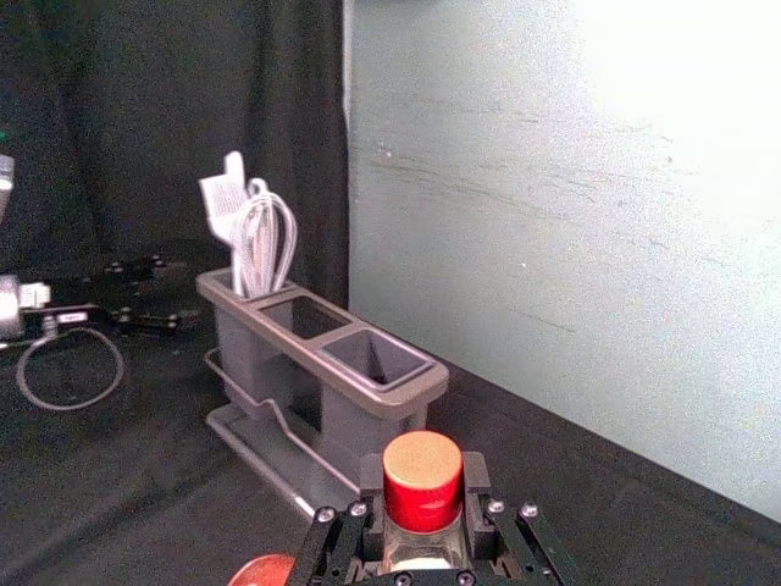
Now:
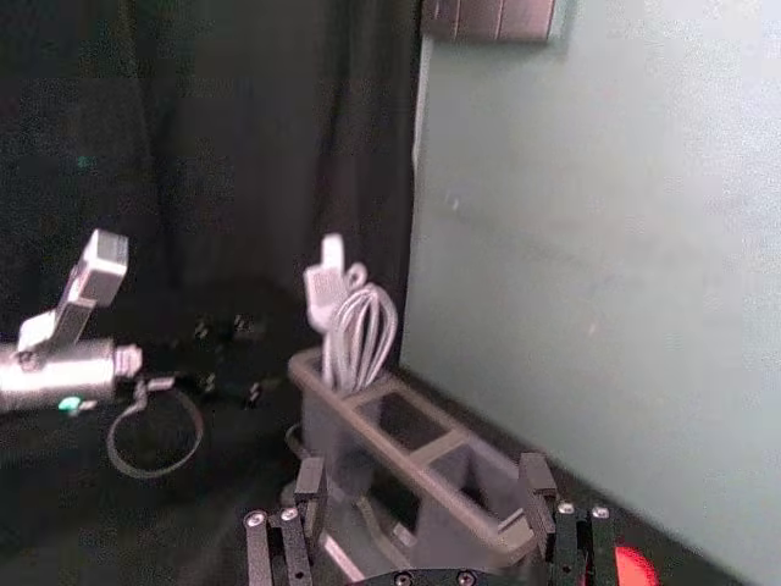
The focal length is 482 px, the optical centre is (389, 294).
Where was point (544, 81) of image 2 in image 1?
[462, 20]
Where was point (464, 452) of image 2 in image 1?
[365, 338]
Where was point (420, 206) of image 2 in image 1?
[354, 160]
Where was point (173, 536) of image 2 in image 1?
[94, 465]
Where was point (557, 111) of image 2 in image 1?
[475, 50]
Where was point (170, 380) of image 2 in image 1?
[82, 315]
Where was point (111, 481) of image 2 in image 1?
[29, 423]
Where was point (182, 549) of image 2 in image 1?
[103, 475]
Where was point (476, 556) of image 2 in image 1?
[370, 422]
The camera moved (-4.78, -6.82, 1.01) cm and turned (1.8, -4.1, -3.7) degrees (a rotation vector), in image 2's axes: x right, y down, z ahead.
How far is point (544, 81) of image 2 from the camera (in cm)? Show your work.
In image 1: (462, 20)
Lens distortion: small
With the camera's turn undone = (462, 20) rotated by (-1.8, 4.1, 3.7) degrees = (513, 42)
Parallax in y = 42 - 81 = -39 px
Pixels from centre = 42 - 294 = -252 px
Depth = (focal length * move down - pixels from centre * move ahead) / parallax = (482 * (-6.82) - (-252) * 1.01) / (-39) = (-3287.24 - (-254.52)) / (-39) = -3032.72 / (-39) = 77.8 cm
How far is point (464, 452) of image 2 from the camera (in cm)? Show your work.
In image 1: (365, 338)
Lens distortion: small
With the camera's turn undone = (365, 338) rotated by (-1.8, 4.1, 3.7) degrees = (396, 353)
Parallax in y = 353 - 452 = -99 px
Pixels from centre = 353 - 294 = 59 px
Depth = (focal length * move down - pixels from centre * move ahead) / parallax = (482 * (-6.82) - 59 * 1.01) / (-99) = (-3287.24 - 59.59) / (-99) = -3346.83 / (-99) = 33.8 cm
